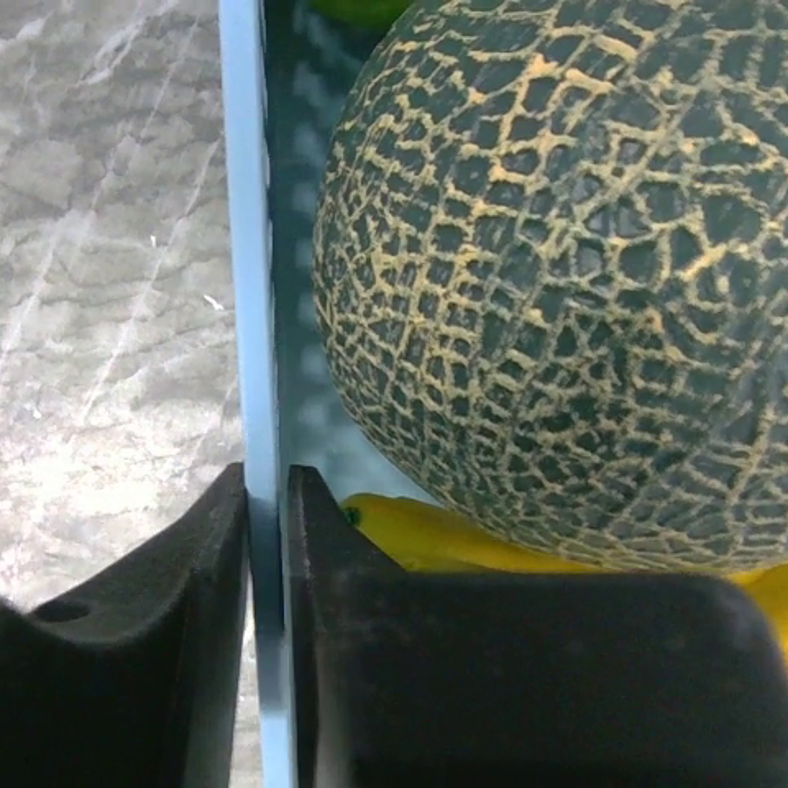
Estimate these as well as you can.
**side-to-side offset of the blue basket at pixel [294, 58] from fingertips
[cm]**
Around 0.4 cm to the right.

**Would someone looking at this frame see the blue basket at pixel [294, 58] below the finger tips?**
No.

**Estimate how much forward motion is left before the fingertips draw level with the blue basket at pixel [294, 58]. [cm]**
About 10.0 cm, forward only.

